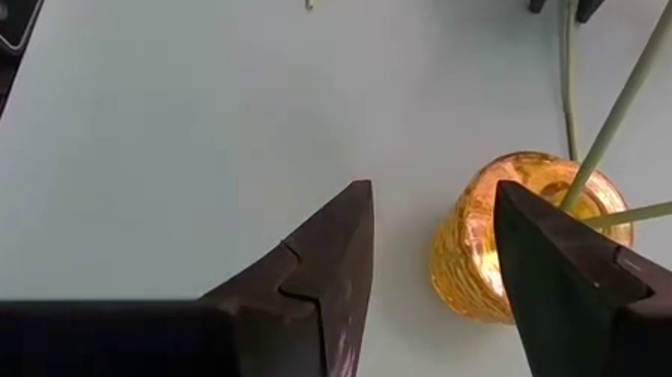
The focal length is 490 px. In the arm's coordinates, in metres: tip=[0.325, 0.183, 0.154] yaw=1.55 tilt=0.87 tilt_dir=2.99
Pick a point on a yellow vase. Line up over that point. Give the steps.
Yellow vase: pixel (465, 266)
Spot straight below the gripper: (364, 305)
Error right in the picture: about 0.031 m
Error up in the picture: about 0.005 m
Picture right, in the arm's axes = (cos(yaw), sin(yaw)) = (cos(1.55), sin(1.55)) = (0.021, 1.000)
Picture up, in the arm's axes = (-sin(yaw), cos(yaw)) = (-1.000, 0.021)
Move = error right * picture right + error up * picture up = 0.031 * (0.021, 1.000) + 0.005 * (-1.000, 0.021) = (-0.004, 0.031) m
Goal = tip + move = (0.325, 0.183) + (-0.004, 0.031) = (0.321, 0.214) m
Distance to move = sqrt((-0.004)^2 + 0.031^2) = 0.031 m
Already lined up (within 0.02 m)? 0.031 >= 0.02, so no
